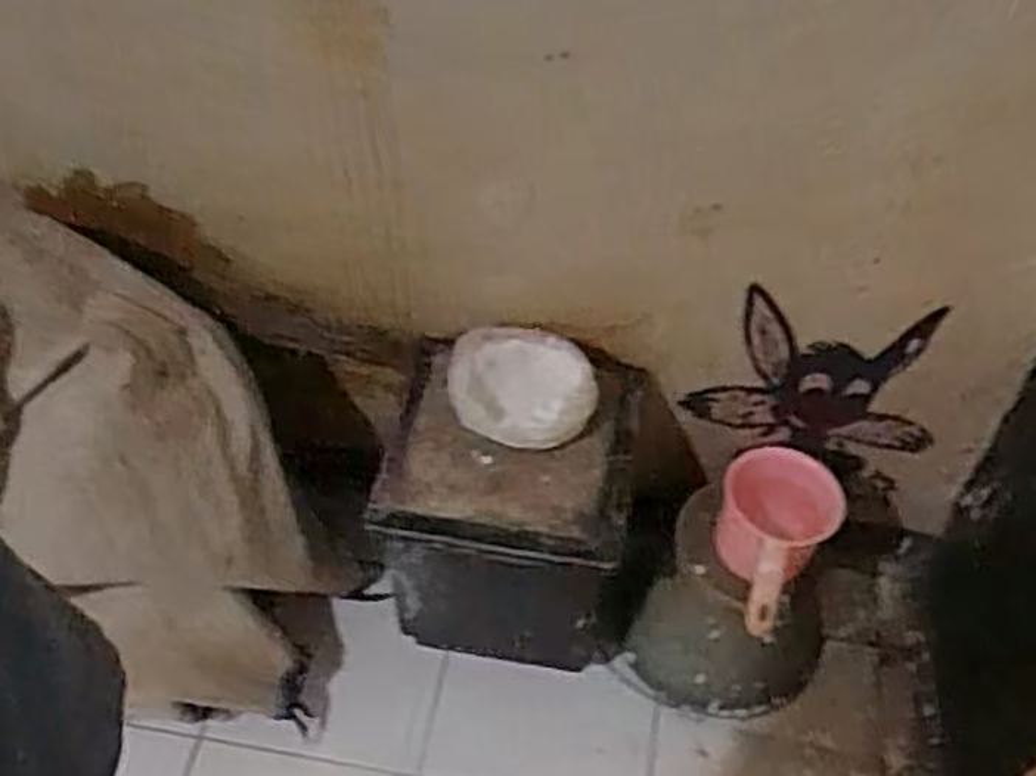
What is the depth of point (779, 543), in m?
1.25
